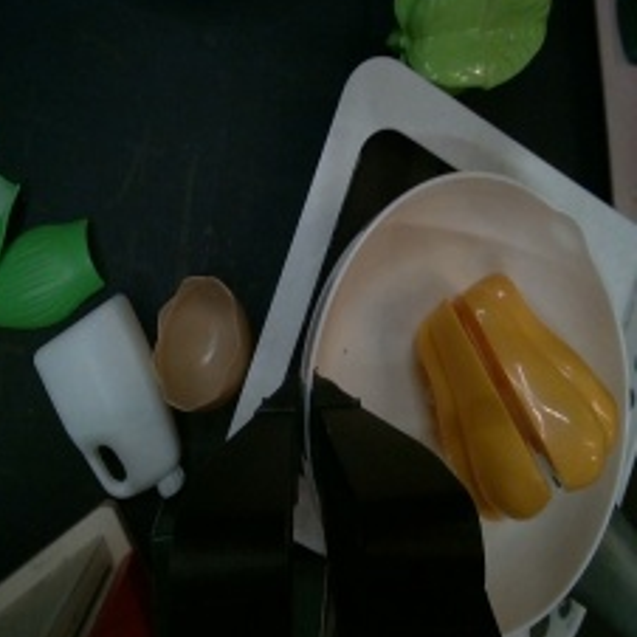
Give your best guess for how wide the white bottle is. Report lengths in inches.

1.4 in

